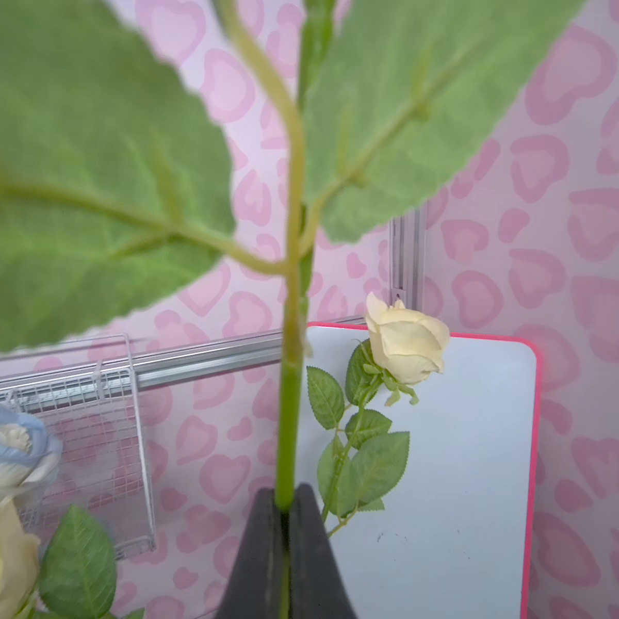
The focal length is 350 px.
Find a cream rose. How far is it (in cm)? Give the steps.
Location: (409, 338)
Opposite edges: (369, 334), (443, 352)
Span in the image = sqrt((443 - 369)^2 + (352 - 334)^2) = 76 px
True span ≈ 6.2 cm
Distance from the camera = focal length * true span / span in the image = 350 * 6.2 / 76 = 28.6 cm
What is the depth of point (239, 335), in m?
0.494
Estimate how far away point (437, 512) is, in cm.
41.6
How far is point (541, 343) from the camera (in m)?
0.388
